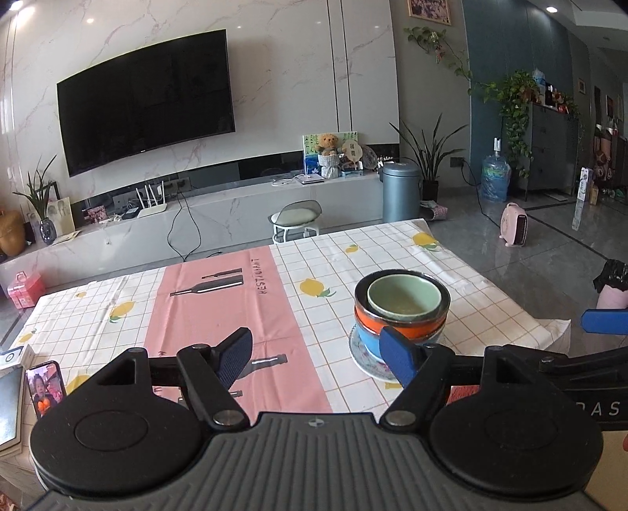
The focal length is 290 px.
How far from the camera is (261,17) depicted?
1326mm

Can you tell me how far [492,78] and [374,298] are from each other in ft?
8.612

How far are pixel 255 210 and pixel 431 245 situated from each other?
3.944 ft

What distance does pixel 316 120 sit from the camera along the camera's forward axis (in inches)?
68.88

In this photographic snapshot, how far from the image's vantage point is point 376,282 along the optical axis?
0.381m

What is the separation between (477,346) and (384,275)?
192 mm

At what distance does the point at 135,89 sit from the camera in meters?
1.272

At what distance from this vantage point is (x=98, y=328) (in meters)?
0.488

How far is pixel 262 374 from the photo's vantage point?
39.0 centimetres

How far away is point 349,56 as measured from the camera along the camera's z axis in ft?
5.211

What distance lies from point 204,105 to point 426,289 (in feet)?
5.390

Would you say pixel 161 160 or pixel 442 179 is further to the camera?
pixel 442 179

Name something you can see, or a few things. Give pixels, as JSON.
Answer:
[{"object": "phone", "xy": [45, 389]}]

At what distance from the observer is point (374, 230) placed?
79.3 centimetres

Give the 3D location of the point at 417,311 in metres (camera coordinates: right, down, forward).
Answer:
(0.135, 0.064, 0.362)

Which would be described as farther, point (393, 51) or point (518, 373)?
point (393, 51)

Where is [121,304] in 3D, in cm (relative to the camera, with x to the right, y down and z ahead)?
(-44.4, 9.5, 56.4)

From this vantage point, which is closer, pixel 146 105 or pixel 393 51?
pixel 146 105
